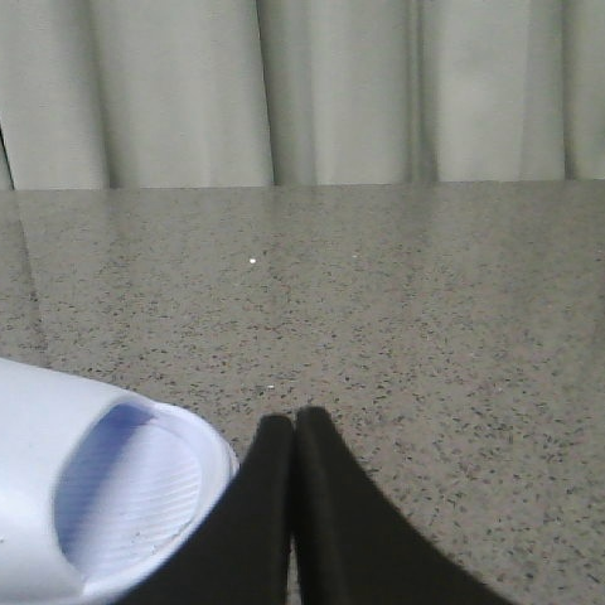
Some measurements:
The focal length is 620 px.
What do the fingertips have to move, sideways, up/down and forward/back, to reach the slipper seen at (46, 485)?
left 2.8 inches, down 1.7 inches, forward 1.9 inches

